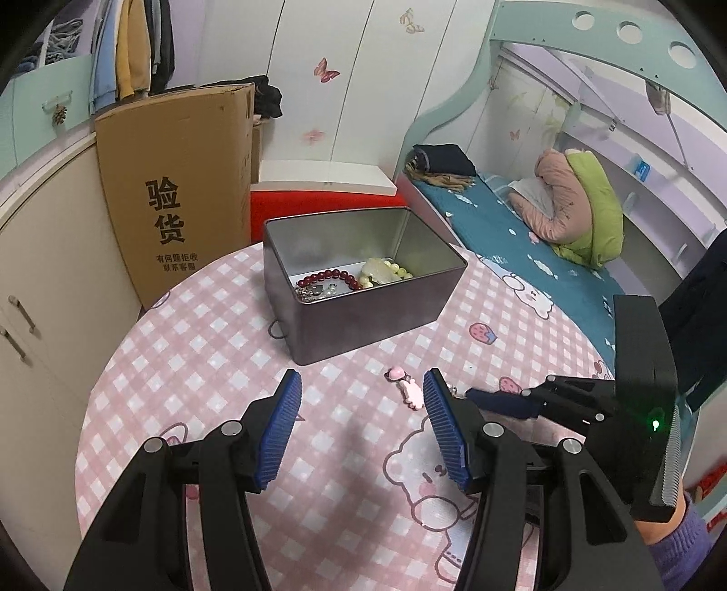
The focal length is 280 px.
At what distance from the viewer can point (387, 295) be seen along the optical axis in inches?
7.40

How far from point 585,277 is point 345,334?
1481 millimetres

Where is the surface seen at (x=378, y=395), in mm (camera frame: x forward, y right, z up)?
(200, 10, -67)

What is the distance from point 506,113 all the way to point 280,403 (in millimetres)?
1939

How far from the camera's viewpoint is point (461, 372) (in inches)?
9.04

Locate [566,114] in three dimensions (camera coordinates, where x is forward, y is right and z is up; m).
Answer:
(1.280, 1.462, 1.378)

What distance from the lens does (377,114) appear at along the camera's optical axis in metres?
1.226

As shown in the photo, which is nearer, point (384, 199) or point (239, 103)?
point (239, 103)

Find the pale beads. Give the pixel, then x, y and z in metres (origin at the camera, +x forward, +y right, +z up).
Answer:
(395, 269), at (0.281, 0.031, 0.035)

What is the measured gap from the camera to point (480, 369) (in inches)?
9.25

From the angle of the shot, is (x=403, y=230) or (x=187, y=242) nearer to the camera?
(x=403, y=230)

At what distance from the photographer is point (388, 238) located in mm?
287

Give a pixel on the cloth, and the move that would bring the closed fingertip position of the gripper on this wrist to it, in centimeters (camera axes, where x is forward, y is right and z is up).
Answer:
(218, 346), offset (6.6, -11.4, 0.3)

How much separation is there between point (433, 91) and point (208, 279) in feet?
5.035

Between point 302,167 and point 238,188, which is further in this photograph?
point 302,167

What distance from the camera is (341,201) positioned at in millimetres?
1190

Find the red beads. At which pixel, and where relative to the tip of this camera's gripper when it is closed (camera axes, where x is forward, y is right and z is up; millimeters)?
(334, 276), offset (140, -29, 62)

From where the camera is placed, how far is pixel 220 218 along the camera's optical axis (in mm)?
720

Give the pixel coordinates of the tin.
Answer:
(364,314)

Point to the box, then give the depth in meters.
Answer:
(177, 182), 0.587 meters

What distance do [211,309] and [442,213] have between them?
3.653 feet

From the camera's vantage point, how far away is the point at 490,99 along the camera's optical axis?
47.54 inches
